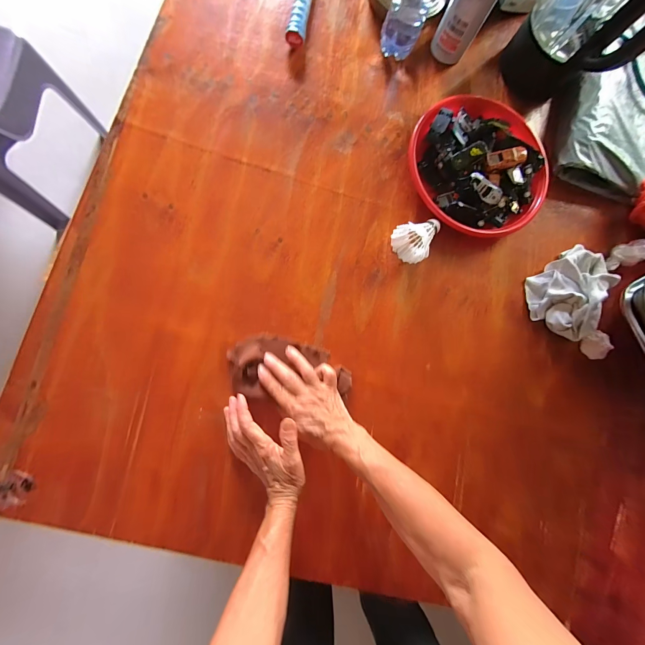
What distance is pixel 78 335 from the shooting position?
0.43m

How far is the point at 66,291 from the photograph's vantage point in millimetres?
438

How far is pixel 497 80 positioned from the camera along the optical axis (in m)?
0.59

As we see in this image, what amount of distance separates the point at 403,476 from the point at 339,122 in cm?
55.8

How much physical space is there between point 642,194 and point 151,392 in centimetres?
90.0

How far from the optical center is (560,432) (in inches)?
20.42

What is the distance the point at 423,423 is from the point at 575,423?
0.28 m

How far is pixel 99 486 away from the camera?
41.8 centimetres

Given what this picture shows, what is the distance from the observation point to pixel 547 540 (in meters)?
0.50

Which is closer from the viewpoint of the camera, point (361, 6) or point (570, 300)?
point (570, 300)

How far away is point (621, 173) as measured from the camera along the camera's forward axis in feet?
1.78

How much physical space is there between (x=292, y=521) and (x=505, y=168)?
2.040 feet

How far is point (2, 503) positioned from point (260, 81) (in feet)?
2.40

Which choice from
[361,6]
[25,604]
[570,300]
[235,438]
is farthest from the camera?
[25,604]

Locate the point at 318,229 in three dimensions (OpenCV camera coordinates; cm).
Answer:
(-0.6, -15.2, 50.1)

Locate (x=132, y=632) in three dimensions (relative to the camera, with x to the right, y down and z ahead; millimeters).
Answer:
(-667, 1089, 1072)

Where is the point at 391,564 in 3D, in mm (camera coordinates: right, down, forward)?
(103, 361, 455)

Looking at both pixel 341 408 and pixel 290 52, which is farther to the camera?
pixel 290 52

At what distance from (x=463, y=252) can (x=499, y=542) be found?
47.9 cm

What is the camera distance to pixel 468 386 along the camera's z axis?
0.50 meters

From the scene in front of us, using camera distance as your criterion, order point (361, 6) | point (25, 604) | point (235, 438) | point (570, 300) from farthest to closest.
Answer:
point (25, 604) > point (361, 6) > point (570, 300) > point (235, 438)

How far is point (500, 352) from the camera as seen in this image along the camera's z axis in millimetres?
514
